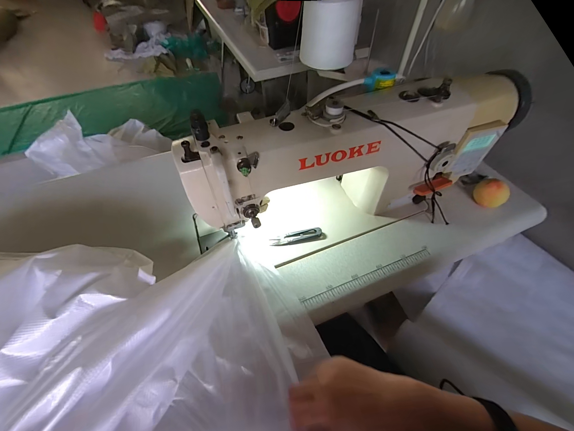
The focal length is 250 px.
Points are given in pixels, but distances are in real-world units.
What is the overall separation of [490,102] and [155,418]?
26.14 inches

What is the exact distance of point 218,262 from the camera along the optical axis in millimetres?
397

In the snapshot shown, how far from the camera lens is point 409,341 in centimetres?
57.2

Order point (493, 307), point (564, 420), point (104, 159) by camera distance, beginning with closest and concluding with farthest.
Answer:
point (564, 420), point (493, 307), point (104, 159)

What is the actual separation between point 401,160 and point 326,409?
37.2cm

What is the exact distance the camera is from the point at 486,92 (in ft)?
1.34

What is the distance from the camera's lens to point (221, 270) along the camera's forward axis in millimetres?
404

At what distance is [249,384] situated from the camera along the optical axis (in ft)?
1.13

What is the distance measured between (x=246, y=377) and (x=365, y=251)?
0.943 feet

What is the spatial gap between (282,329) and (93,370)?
240 mm

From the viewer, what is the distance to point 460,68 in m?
0.83

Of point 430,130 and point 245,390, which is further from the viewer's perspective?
point 430,130

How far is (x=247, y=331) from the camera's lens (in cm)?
37.3

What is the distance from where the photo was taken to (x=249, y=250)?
45.8 centimetres

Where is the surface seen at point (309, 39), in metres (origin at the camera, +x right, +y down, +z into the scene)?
(0.066, -0.518, 0.728)

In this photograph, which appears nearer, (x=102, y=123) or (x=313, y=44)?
(x=313, y=44)

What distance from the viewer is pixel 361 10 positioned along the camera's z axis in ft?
3.46

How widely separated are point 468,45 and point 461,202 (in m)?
0.66

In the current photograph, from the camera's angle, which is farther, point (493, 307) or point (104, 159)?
point (104, 159)

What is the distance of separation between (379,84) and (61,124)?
1.39 meters

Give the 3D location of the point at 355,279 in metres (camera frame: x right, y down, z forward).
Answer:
(0.121, 0.112, 0.434)

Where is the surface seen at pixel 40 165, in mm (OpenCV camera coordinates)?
(-1168, -235, 1168)

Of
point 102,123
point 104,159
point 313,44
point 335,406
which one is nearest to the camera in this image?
point 335,406
